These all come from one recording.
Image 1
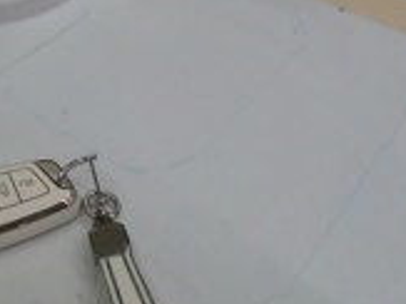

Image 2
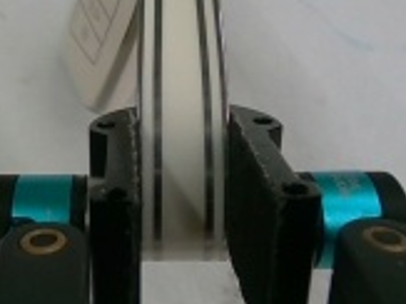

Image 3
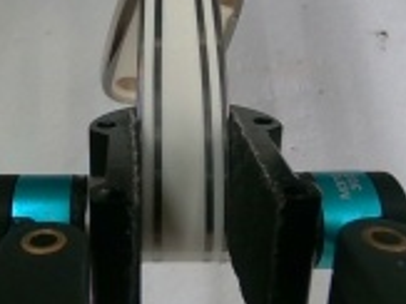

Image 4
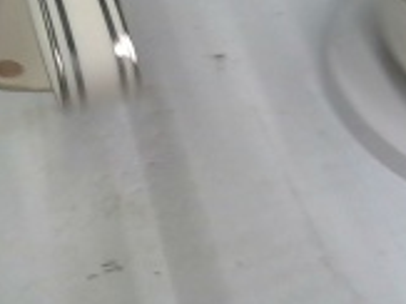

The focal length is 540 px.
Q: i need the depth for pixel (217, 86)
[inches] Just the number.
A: 12.5
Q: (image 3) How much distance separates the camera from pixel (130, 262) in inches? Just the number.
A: 3.0
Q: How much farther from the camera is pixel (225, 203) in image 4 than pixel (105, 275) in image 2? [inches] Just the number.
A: 7.9
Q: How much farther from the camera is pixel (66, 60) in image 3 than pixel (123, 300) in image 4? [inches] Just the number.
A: 1.8
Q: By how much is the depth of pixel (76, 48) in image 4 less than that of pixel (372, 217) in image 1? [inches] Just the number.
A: 5.6
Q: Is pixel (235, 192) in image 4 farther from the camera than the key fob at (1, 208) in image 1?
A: Yes.
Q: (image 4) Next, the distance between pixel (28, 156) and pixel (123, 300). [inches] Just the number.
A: 3.5
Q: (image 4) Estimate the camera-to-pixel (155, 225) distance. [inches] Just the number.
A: 10.3
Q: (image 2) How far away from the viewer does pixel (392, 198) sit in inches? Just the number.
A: 3.2
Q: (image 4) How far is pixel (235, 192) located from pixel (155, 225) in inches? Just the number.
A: 1.8
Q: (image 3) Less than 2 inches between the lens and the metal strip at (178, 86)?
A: No.
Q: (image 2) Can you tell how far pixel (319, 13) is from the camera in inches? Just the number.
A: 8.5
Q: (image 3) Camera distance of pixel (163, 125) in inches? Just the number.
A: 3.6
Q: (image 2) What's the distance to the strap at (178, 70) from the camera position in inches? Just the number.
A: 3.6
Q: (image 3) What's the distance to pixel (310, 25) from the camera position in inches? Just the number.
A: 12.1
